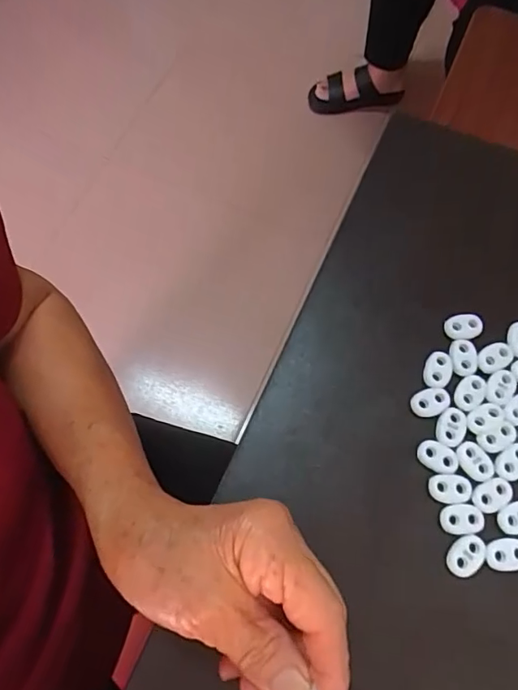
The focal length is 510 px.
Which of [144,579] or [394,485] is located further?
[394,485]

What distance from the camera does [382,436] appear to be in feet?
0.953

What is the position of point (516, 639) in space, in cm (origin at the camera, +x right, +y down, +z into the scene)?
(12.8, 14.7, 25.3)

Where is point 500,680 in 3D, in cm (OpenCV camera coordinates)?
(11.7, 16.2, 24.6)

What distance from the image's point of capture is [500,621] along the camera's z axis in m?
0.256

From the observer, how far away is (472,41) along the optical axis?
2.311ft

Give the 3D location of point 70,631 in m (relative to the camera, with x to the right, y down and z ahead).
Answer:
(-0.115, 0.174, 0.310)

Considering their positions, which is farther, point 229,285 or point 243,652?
point 229,285

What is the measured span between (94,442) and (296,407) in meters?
0.113

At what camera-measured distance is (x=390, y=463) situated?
0.285 metres

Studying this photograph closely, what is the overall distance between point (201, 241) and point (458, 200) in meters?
1.454

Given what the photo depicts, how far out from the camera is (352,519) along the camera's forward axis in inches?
10.85

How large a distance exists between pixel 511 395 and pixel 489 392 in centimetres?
1.3

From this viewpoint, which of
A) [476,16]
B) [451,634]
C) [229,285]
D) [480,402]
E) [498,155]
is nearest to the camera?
[451,634]

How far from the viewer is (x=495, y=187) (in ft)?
1.262

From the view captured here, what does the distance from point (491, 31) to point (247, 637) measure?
806 millimetres

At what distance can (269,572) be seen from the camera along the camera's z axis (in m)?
0.201

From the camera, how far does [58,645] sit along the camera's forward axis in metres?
0.301

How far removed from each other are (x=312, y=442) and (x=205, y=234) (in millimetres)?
1550

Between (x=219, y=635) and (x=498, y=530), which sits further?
(x=498, y=530)

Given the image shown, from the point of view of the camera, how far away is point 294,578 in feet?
0.662

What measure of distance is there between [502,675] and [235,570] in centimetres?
15.2

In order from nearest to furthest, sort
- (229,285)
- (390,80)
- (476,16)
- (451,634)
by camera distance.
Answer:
(451,634)
(476,16)
(390,80)
(229,285)
